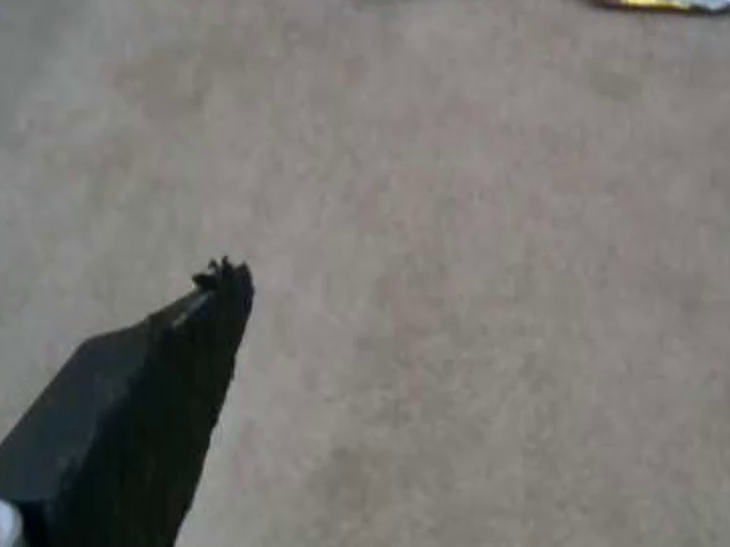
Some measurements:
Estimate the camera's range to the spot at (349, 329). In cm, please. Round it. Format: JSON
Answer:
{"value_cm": 46}
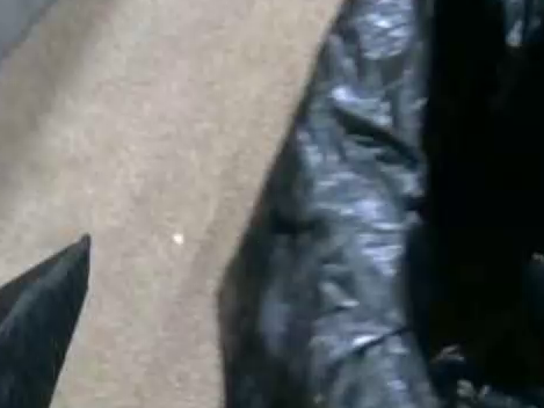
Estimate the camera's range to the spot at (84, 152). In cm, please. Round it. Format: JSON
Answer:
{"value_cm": 42}
